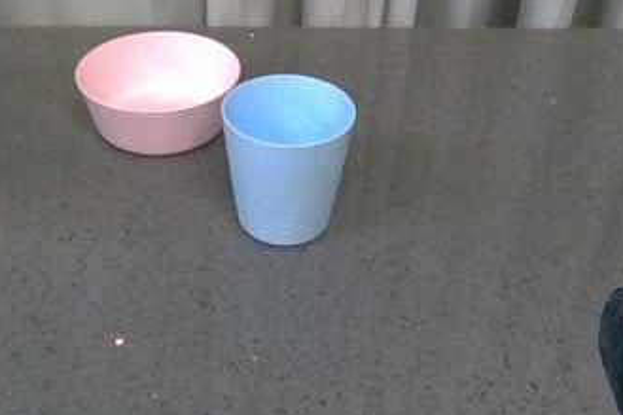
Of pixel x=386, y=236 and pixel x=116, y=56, pixel x=386, y=236 is lower.
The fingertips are 23 centimetres off the tabletop.
